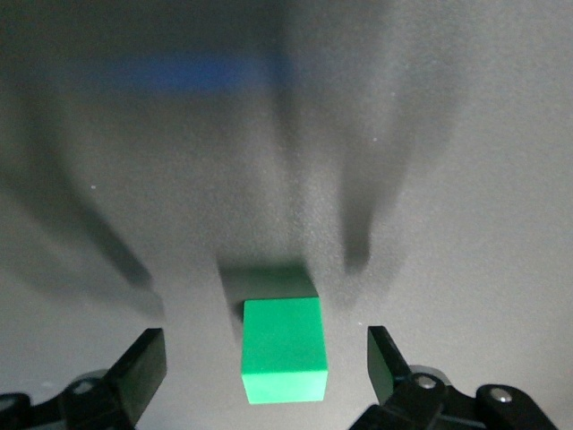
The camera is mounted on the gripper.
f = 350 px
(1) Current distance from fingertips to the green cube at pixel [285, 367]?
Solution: Roughly 2.7 centimetres.
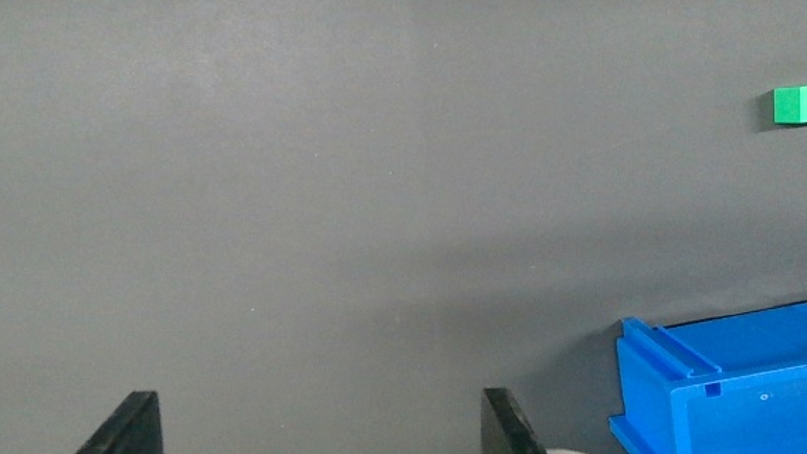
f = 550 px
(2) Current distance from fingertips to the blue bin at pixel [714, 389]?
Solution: Roughly 43.4 centimetres.
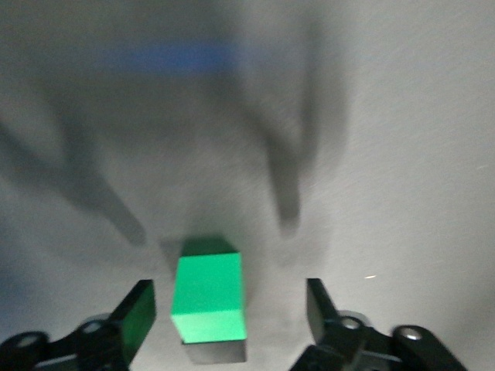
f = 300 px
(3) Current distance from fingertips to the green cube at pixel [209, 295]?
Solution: Roughly 2.4 centimetres.
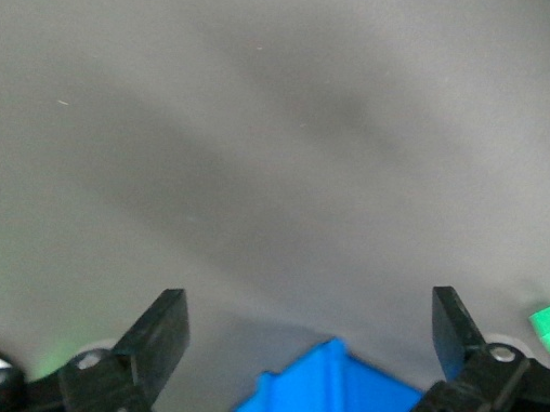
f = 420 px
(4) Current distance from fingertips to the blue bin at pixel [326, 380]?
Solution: Roughly 38.5 centimetres.
